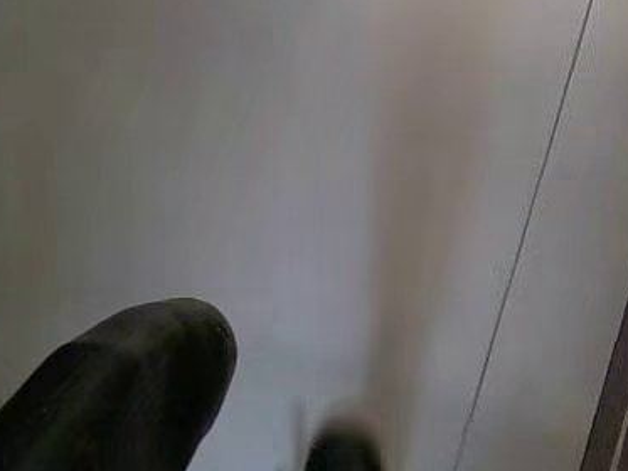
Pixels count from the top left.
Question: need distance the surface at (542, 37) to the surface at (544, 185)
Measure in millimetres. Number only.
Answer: 139

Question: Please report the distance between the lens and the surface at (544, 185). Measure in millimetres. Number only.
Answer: 620

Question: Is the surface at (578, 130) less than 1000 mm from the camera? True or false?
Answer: True.

